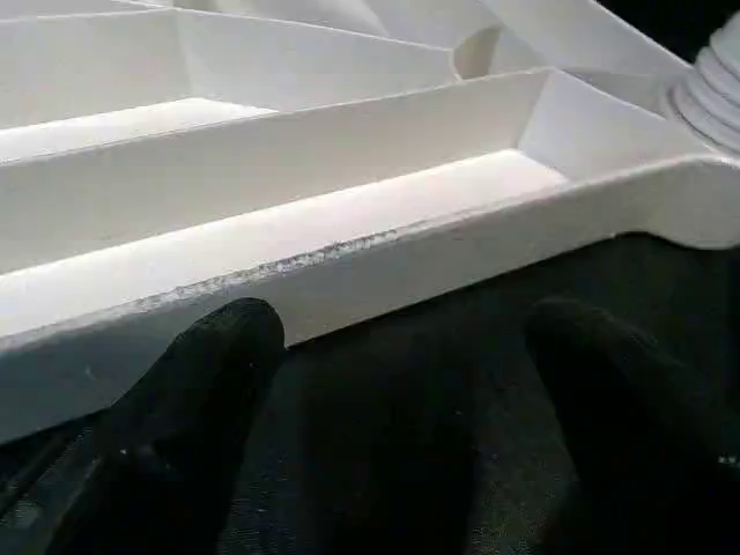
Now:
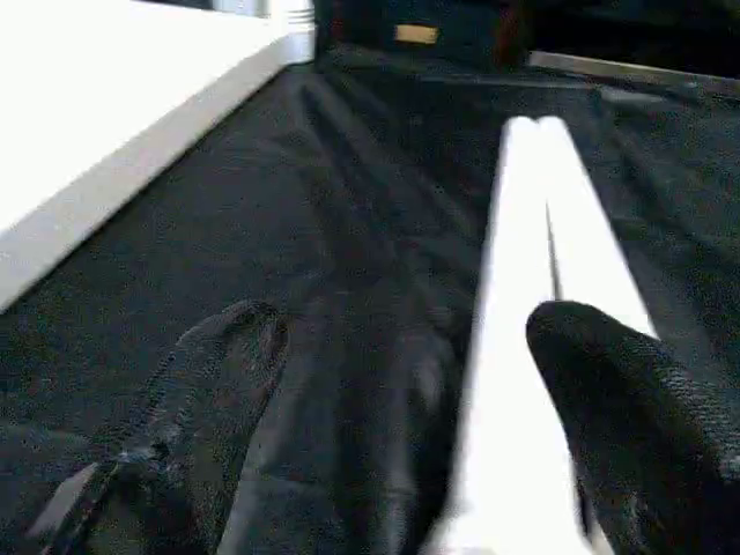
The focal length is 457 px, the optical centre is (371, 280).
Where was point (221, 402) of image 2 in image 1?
on the gripper
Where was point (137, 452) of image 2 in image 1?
on the gripper
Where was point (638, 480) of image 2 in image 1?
on the gripper
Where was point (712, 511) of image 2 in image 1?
on the gripper
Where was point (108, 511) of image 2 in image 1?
on the gripper
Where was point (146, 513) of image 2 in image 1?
on the gripper
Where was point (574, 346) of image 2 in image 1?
on the gripper
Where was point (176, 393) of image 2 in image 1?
on the gripper
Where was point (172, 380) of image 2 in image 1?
on the gripper
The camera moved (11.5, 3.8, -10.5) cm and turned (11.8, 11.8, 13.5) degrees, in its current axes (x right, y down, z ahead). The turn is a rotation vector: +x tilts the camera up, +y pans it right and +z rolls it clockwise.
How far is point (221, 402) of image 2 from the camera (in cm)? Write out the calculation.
Match in image 1: it moves with the camera, so can't triangulate
Depth by eye ≈ 7.5 cm
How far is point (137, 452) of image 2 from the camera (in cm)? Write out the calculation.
Match in image 1: it moves with the camera, so can't triangulate
Depth by eye ≈ 6.1 cm
